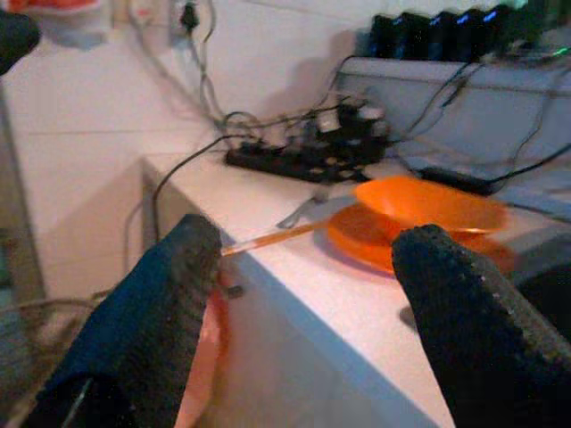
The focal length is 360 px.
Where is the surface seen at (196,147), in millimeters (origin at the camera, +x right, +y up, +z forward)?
(-205, 142, 855)

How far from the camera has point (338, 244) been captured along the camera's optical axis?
0.437m

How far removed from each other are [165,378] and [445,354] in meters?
0.056

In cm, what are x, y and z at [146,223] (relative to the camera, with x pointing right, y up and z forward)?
(-32.4, -3.9, 85.2)

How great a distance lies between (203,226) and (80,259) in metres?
0.839

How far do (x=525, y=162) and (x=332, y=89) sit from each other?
1.795 feet

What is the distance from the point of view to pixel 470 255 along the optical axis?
7.9 cm

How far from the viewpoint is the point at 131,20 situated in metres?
0.687

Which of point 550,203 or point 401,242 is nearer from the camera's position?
point 401,242

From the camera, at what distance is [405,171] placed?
80.5 cm

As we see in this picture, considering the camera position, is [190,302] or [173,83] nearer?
[190,302]

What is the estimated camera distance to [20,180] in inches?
27.68

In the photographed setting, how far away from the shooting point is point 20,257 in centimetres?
77.4

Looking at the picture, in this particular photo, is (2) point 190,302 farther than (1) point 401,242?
No

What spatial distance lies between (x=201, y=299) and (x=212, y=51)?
0.808m

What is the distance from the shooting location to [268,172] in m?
0.742

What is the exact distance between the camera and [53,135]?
27.47 inches

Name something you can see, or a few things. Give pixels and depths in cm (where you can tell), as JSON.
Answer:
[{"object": "fork", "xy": [301, 210], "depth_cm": 56.1}, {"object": "white counter", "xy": [294, 276], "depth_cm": 38.9}, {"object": "power strip", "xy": [303, 160]}, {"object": "chopstick", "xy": [268, 240], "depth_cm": 45.4}, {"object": "orange plate", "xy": [364, 235]}]
